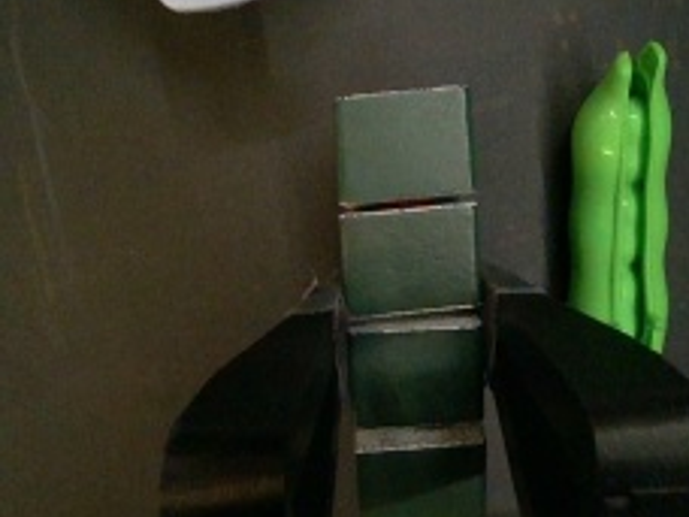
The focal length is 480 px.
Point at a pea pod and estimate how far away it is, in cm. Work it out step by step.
Pixel: (621, 198)
Edges: (572, 198), (666, 198)
Apparent size = 666 − 572 = 94 px
Actual size ≈ 3.1 cm
Distance = focal length × actual size ÷ apparent size = 480 × 3.1 ÷ 94 = 15.8 cm
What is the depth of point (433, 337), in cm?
12.3
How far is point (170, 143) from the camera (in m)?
0.178
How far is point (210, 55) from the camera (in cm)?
17.7
